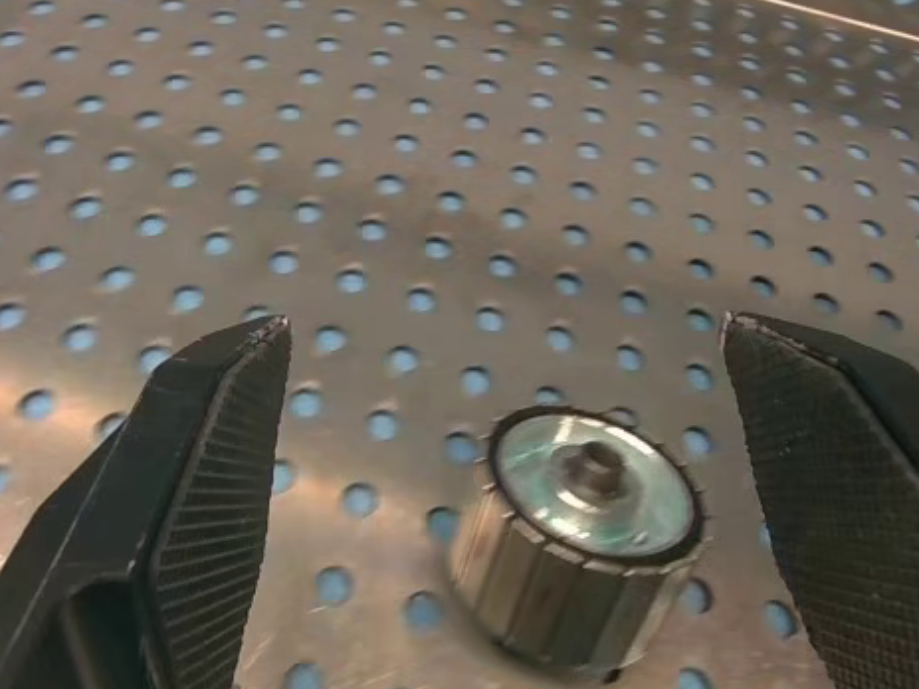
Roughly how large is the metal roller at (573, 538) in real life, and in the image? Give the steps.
Physical size ≈ 4.1 cm
Edges: (520, 653), (625, 429)
Size in pixels = √((625 - 520)² + (653 - 429)²) = 247 px
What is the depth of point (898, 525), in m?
0.07
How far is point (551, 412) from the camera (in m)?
0.14
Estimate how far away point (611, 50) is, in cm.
26.0
